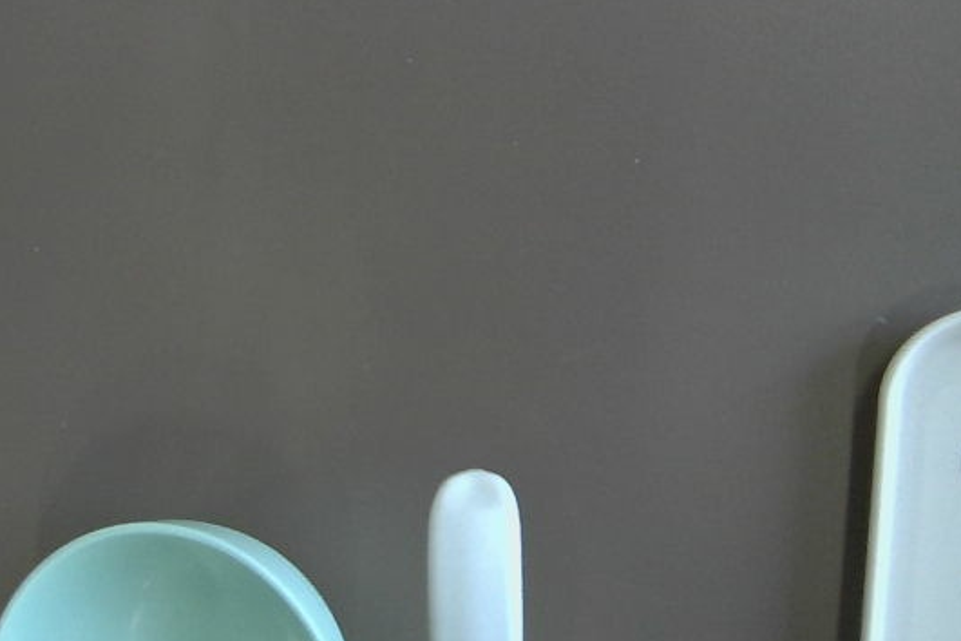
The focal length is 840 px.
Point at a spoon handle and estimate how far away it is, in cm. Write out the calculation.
Position in the image: (475, 578)
Edges: (427, 578), (521, 577)
Apparent span = sqrt((521 - 427)**2 + (578 - 577)**2) = 94 px
Actual span ~ 1.8 cm
Depth = focal length * actual span / apparent span = 840 * 1.8 / 94 = 16.1 cm
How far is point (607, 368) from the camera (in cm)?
30.1
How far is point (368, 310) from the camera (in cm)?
32.2
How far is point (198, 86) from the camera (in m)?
0.34
